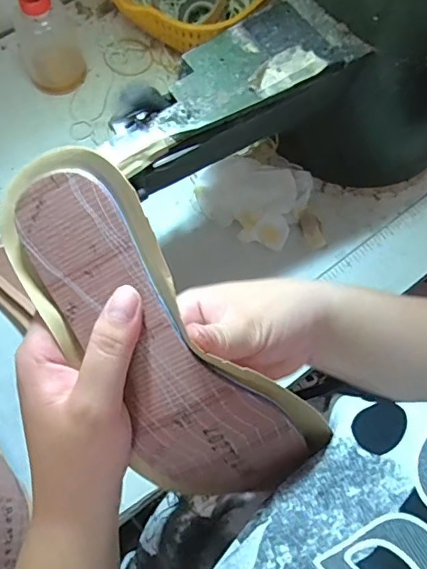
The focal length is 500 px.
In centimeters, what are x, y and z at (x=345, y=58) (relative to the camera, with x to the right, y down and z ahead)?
(9.8, -16.9, 37.0)

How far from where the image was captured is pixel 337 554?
240mm

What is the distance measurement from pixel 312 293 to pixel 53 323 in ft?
0.517

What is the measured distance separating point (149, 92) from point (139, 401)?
8.58 inches

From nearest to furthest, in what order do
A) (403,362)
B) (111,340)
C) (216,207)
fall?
(111,340), (403,362), (216,207)

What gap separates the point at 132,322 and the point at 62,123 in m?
0.385

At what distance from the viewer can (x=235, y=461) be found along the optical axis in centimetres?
28.4

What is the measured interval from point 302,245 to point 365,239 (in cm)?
6.7

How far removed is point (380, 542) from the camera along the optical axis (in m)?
0.240

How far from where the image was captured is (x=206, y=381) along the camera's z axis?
0.832 ft

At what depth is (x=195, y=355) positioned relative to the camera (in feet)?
0.826

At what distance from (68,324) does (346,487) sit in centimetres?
16.4

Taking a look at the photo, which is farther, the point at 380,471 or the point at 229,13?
the point at 229,13

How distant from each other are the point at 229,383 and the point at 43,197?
0.427 ft

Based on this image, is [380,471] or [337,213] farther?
[337,213]

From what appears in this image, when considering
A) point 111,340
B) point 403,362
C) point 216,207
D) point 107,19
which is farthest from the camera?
point 107,19

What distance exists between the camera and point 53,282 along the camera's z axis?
0.252 meters

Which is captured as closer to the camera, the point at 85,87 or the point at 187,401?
the point at 187,401

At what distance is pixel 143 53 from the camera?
1.880 ft

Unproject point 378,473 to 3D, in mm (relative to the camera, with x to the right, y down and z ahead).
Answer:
(81, 93, 260)

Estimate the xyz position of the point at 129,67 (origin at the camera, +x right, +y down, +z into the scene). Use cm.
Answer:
(-9.8, -25.4, 56.9)

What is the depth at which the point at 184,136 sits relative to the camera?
349mm

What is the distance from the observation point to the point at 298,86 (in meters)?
0.360
